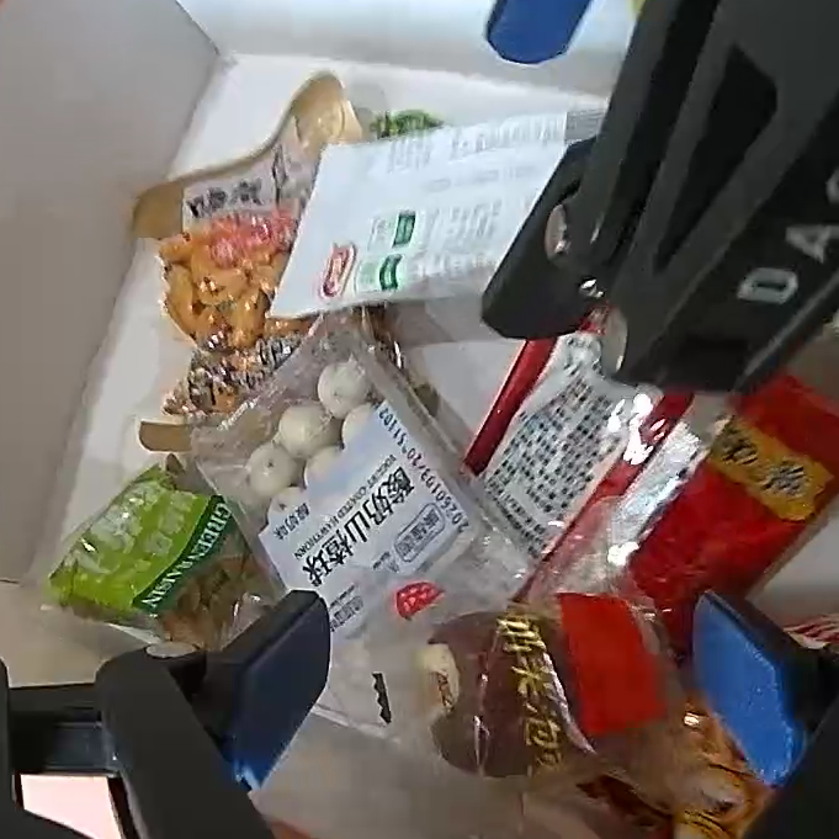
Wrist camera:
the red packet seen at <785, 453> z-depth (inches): 7
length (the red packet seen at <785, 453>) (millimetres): 57
